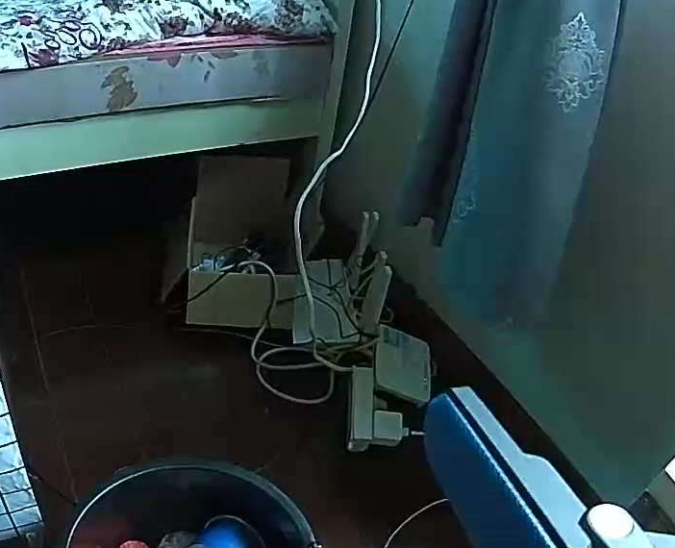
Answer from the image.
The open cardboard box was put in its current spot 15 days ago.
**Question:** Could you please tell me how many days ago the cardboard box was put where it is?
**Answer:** 15 days ago

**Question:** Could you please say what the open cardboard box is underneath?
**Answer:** The open cardboard box is under the bed.

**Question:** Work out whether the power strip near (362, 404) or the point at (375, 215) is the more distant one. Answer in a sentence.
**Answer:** The point at (375, 215), it's more distant.

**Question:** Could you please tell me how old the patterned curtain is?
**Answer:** Sorry, the curtain's age can't be told from the photo.

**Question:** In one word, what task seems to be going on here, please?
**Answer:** Unclear

